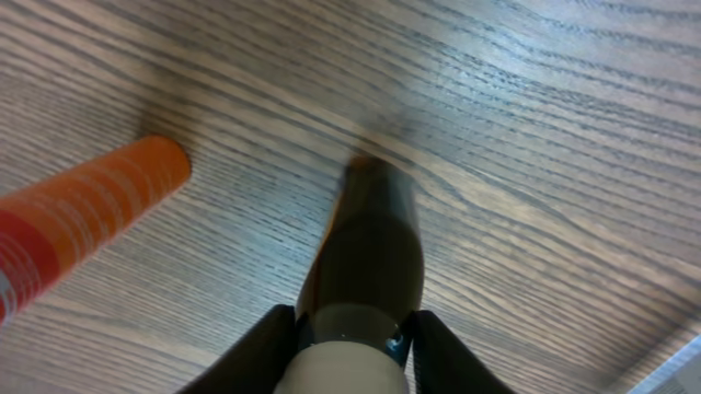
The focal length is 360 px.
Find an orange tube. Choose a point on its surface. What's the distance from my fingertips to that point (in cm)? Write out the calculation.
Where the fingertips would meet: at (348, 324), depth ≈ 9.5 cm
Orange tube: at (64, 215), depth ≈ 9.9 cm
Forward = object depth - fingertip depth = 9.9 - 9.5 = 0.4 cm
Right of the fingertips ≈ -8.0 cm
Down from the fingertips ≈ -2.9 cm
Straight-line distance = √(forward² + right² + down²) = √(0.4² + (-8.0)² + (-2.9)²) = 8.5 cm
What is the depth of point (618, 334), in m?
0.178
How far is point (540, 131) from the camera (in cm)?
14.1
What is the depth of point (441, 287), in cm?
17.5
